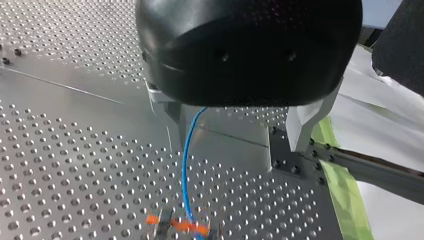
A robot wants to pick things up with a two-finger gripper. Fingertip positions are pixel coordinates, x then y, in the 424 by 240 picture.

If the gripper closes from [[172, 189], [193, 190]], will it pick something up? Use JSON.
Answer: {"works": true}

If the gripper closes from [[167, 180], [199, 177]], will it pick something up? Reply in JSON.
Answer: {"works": true}

